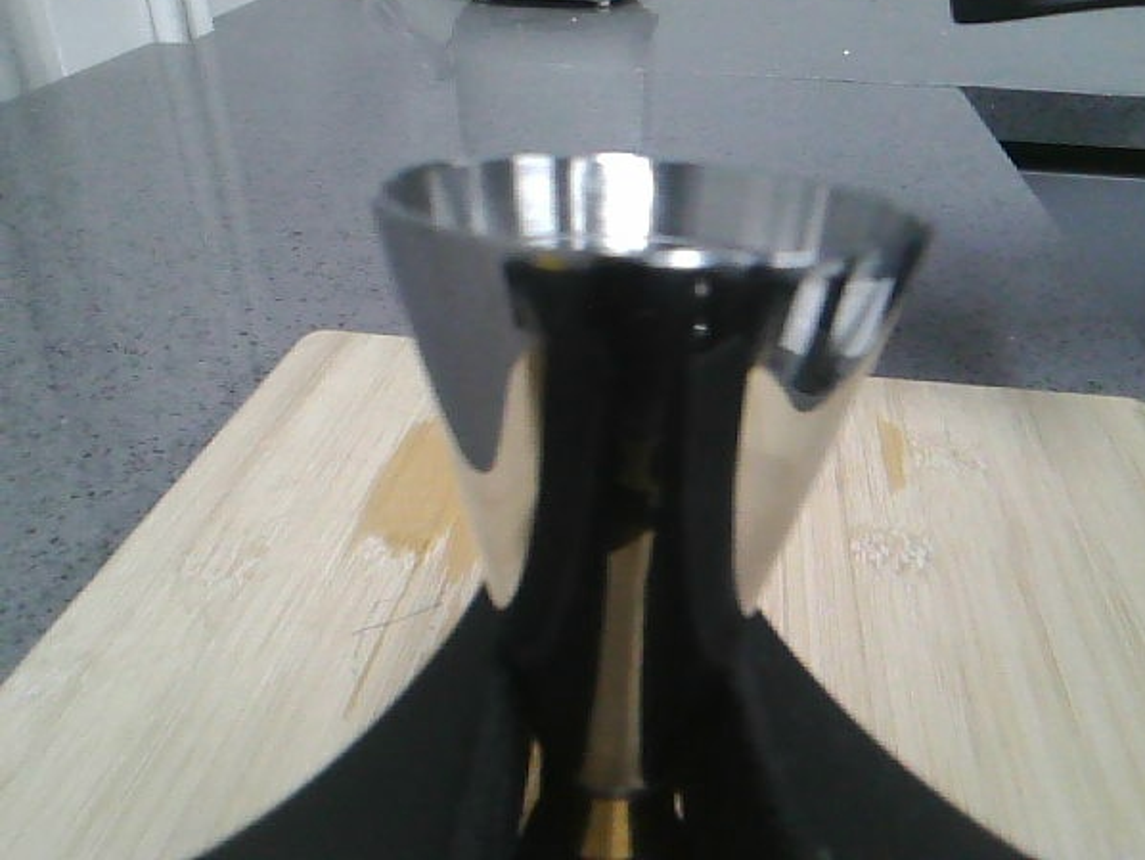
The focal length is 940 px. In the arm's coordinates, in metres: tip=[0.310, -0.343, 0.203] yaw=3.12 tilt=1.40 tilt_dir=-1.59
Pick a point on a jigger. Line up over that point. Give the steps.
Jigger: at (648, 334)
Going straight down, the gripper lands: below the image
Error right in the image ≈ 0.003 m
Error up in the image ≈ -0.033 m (as if seen from straight overhead; perspective puts the point's pixel above the landing spot)
Image right, in the arm's axes = (cos(yaw), sin(yaw)) = (cos(3.12), sin(3.12)) = (-1.000, 0.022)
Image up, in the arm's axes = (-sin(yaw), cos(yaw)) = (-0.022, -1.000)
Move = error right · image right + error up · image up = 0.003 · (-1.000, 0.022) + (-0.033) · (-0.022, -1.000) = (-0.002, 0.033) m
Target = tip + move = (0.310, -0.343) + (-0.002, 0.033) = (0.308, -0.310) m
Distance to move = √((-0.002)² + 0.033²) = 0.033 m
Lined up before the move (within 0.02 m)? 0.033 ≥ 0.02, so no
